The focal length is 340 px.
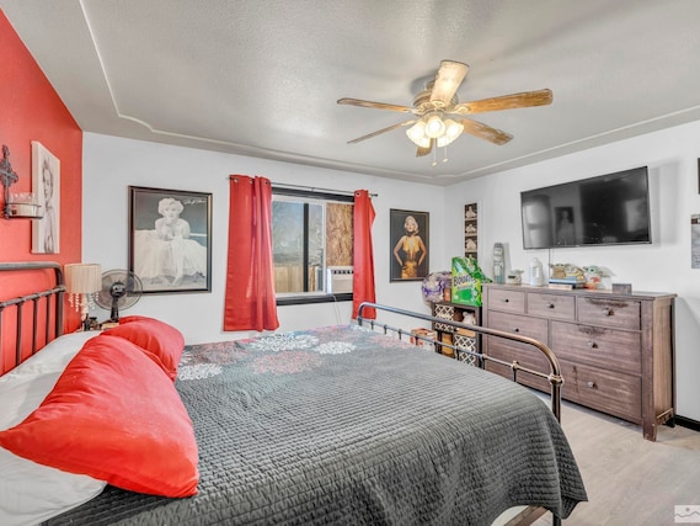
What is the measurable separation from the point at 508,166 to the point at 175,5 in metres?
3.56

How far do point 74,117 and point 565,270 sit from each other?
449 centimetres

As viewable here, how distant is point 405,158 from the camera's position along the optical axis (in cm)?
369

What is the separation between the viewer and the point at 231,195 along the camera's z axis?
3.46m

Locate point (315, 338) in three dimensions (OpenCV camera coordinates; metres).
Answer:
(-0.26, 0.58, 2.63)

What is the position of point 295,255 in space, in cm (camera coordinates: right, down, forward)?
(-63, -9, 404)

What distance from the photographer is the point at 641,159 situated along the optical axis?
295 centimetres

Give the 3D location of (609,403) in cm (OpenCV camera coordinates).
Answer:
(210, 113, 274)

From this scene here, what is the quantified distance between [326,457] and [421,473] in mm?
328

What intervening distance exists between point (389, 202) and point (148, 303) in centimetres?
298

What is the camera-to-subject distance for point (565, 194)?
11.0 feet

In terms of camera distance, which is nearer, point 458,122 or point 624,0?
point 624,0

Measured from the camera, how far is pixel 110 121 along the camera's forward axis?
2.70 meters

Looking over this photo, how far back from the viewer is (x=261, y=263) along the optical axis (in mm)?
3520

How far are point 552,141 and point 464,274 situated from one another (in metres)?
1.68

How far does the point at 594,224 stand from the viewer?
313 centimetres

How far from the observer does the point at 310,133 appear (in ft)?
9.77

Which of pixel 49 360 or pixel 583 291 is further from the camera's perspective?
pixel 583 291

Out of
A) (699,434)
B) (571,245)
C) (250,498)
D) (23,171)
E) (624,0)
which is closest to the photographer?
(250,498)

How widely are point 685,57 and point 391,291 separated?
3.34m

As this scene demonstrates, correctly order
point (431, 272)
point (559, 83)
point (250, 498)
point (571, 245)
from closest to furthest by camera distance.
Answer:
point (250, 498), point (559, 83), point (571, 245), point (431, 272)

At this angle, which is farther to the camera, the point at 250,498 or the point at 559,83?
the point at 559,83

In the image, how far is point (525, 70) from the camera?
1.99 meters
